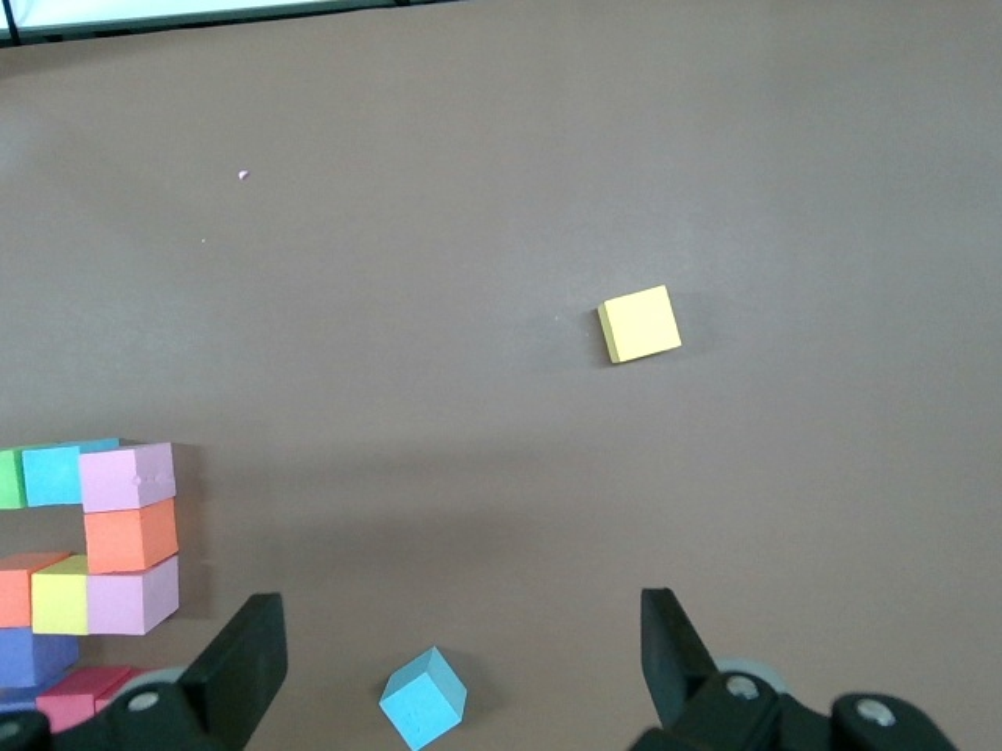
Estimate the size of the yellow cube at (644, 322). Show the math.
Physical size ~ 6.3 cm
Edge pixels: (605, 333), (672, 316)
Size in the image = sqrt((672 - 605)**2 + (333 - 316)**2) = 69 px
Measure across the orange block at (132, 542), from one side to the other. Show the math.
Physical size ~ 6.0 cm
Edge pixels: (127, 511), (137, 570)
Size in the image = sqrt((137 - 127)**2 + (570 - 511)**2) = 60 px
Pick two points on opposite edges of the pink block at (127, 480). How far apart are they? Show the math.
Physical size ~ 6.1 cm
Edge pixels: (124, 448), (130, 509)
Size in the image = sqrt((130 - 124)**2 + (509 - 448)**2) = 61 px
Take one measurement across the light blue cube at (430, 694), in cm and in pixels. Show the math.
Physical size ~ 7.5 cm
Edge pixels: (393, 722), (456, 676)
Size in the image = sqrt((456 - 393)**2 + (722 - 676)**2) = 78 px
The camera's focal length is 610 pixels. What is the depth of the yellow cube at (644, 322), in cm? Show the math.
Distance from the camera = focal length * physical size / size in the image = 610 * 6.3 / 69 = 55.7 cm
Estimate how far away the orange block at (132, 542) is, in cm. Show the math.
Distance from the camera = focal length * physical size / size in the image = 610 * 6.0 / 60 = 61.0 cm
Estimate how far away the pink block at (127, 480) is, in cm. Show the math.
Distance from the camera = focal length * physical size / size in the image = 610 * 6.1 / 61 = 61.0 cm
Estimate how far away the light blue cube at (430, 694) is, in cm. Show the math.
Distance from the camera = focal length * physical size / size in the image = 610 * 7.5 / 78 = 58.7 cm
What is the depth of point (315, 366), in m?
0.646
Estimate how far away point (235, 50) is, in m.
0.638
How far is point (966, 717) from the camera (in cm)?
61.7
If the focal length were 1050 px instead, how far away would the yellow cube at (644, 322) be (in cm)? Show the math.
Distance from the camera = focal length * physical size / size in the image = 1050 * 6.3 / 69 = 95.9 cm
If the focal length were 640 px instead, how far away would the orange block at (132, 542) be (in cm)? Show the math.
Distance from the camera = focal length * physical size / size in the image = 640 * 6.0 / 60 = 64.0 cm
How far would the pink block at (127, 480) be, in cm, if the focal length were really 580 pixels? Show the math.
Distance from the camera = focal length * physical size / size in the image = 580 * 6.1 / 61 = 58.0 cm
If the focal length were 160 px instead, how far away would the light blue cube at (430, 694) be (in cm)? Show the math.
Distance from the camera = focal length * physical size / size in the image = 160 * 7.5 / 78 = 15.4 cm
